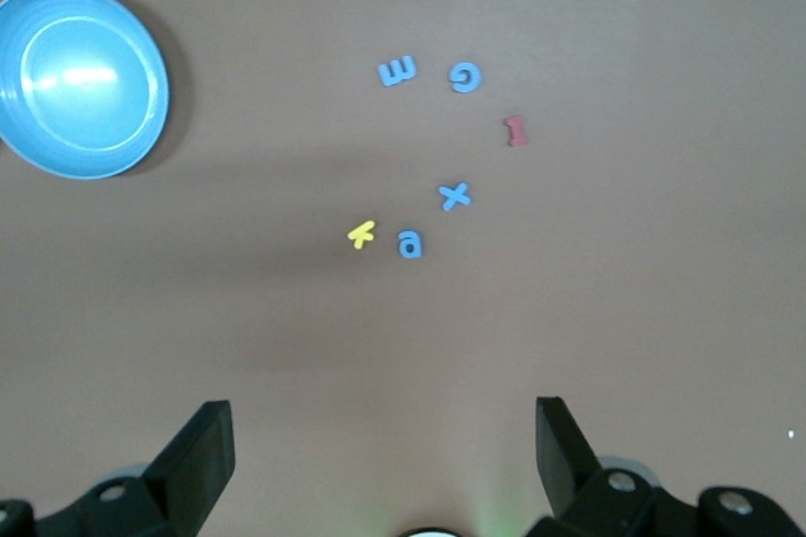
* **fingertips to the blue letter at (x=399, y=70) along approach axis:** 41.5 cm.
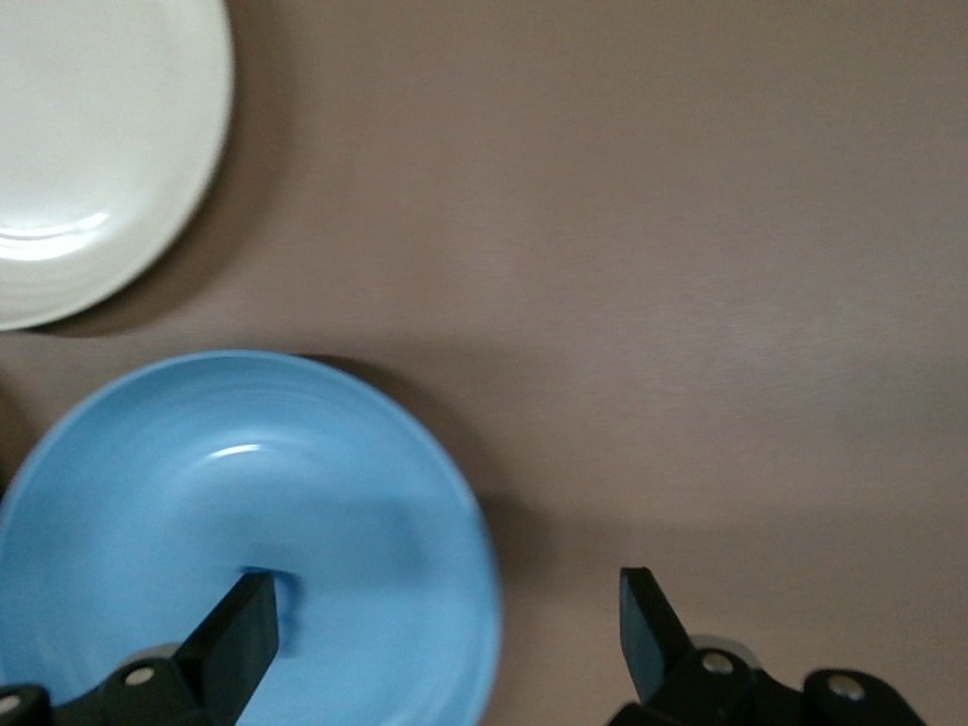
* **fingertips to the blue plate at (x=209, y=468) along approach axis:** 8.2 cm.
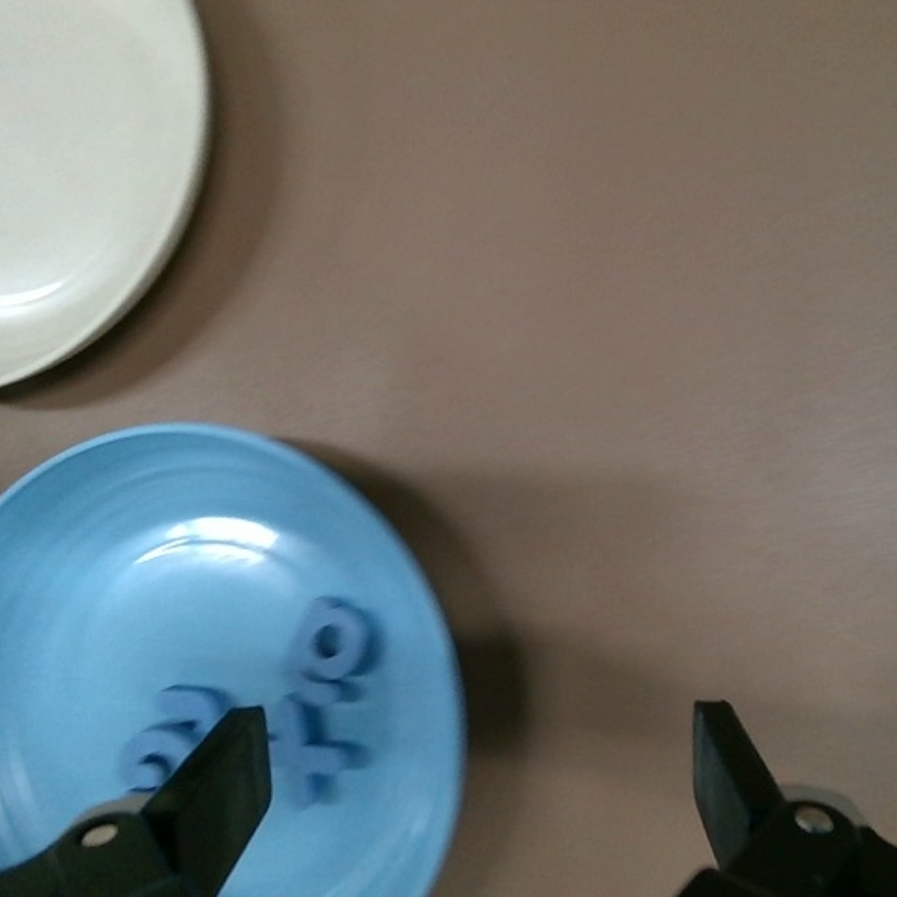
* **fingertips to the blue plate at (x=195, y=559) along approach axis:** 9.8 cm.
